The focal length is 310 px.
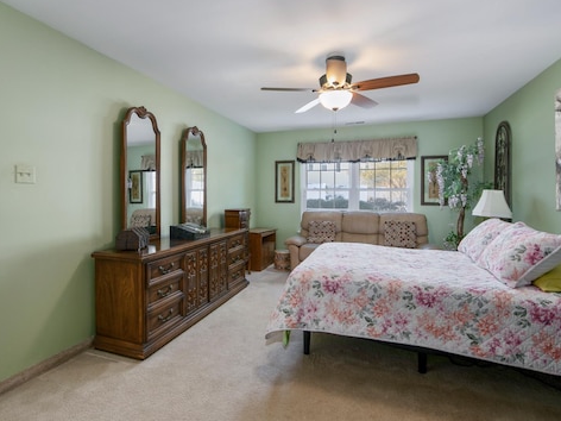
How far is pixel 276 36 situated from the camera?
2346 mm

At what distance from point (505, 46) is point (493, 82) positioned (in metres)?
0.99

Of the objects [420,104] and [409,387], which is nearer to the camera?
[409,387]

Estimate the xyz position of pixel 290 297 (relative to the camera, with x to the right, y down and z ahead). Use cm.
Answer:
(7, 66, 242)

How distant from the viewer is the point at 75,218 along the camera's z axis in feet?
7.94

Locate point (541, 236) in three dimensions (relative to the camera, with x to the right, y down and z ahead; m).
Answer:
(1.76, 0.17, 2.27)

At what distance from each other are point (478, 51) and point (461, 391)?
2.65m

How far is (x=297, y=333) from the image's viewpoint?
10.0 ft

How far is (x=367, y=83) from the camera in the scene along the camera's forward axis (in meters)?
2.64

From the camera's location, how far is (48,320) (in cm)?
223

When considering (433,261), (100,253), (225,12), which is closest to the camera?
(225,12)

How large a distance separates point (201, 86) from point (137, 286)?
7.50 ft

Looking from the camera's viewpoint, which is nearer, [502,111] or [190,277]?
[190,277]

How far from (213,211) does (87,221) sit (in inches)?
84.3

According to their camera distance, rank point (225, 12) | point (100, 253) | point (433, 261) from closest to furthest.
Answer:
point (225, 12)
point (100, 253)
point (433, 261)

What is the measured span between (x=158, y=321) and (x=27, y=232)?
3.99 feet

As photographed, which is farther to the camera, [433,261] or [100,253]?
[433,261]

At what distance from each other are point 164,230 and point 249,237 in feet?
5.47

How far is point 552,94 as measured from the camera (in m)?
3.04

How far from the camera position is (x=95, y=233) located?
8.59 ft

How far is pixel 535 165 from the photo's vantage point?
340 cm

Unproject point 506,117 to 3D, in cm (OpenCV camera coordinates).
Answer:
(284, -119, 413)

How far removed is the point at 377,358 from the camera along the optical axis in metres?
2.64
